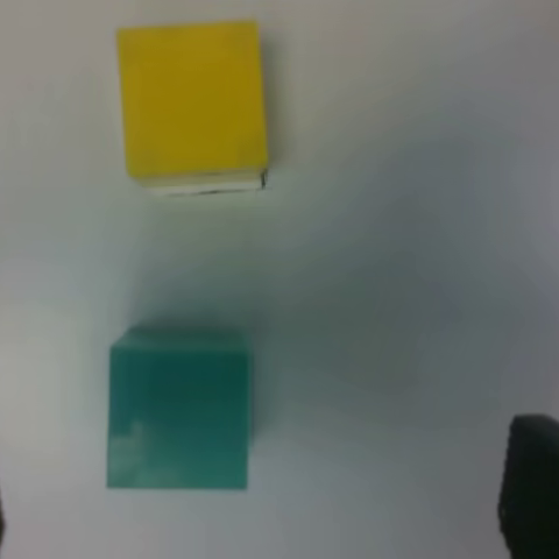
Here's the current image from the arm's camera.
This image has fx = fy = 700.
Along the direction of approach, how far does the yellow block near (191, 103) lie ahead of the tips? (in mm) Around 99 mm
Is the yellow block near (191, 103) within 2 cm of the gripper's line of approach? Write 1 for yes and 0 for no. 0
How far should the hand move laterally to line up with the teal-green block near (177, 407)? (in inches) Left 0.6 in
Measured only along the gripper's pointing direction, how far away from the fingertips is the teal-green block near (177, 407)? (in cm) Around 6.7 cm
